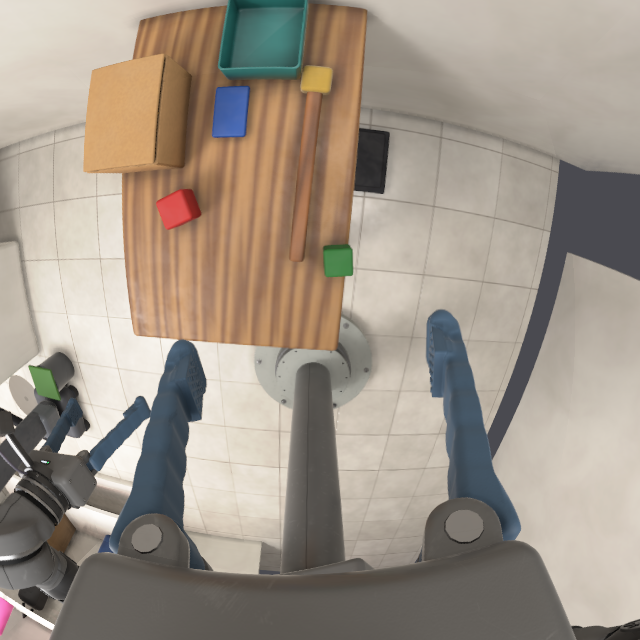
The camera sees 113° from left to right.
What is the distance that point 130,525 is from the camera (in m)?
0.064

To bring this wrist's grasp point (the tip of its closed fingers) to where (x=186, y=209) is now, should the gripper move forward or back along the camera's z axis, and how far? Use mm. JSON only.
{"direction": "forward", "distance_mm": 299}

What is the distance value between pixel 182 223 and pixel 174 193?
0.053m

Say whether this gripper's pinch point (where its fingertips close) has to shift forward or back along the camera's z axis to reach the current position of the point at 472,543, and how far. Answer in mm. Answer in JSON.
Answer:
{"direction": "back", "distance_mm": 123}

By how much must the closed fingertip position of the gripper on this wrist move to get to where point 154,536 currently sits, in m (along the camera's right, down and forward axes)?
(-0.036, 0.037, -0.115)

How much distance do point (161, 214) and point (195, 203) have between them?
0.063 metres

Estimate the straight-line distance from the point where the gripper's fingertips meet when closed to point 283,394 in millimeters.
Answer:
1395

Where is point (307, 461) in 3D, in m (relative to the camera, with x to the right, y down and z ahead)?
(-0.034, 0.388, 0.835)

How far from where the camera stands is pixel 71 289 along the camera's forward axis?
4.380 feet

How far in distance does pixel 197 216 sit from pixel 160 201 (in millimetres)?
71

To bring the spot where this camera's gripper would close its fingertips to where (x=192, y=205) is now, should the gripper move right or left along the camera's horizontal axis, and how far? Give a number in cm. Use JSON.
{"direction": "left", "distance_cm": 20.8}

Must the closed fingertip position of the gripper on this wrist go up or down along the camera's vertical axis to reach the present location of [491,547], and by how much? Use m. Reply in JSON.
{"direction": "down", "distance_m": 0.026}

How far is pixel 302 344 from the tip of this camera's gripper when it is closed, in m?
0.458

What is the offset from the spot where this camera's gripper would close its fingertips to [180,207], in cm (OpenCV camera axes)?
(-22.2, -19.9, 29.7)

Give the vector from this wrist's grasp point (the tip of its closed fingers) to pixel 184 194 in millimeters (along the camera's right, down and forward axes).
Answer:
(-215, -220, 294)

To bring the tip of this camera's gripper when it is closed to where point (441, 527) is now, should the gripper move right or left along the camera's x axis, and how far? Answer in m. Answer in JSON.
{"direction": "right", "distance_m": 0.032}

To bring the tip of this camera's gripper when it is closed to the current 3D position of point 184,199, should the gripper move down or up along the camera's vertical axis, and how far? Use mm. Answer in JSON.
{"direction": "up", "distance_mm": 211}

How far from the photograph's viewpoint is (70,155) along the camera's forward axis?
1080mm

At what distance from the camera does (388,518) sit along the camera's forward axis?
2.034 metres

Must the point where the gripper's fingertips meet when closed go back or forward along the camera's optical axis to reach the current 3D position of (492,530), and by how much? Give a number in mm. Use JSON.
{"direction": "back", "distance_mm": 122}
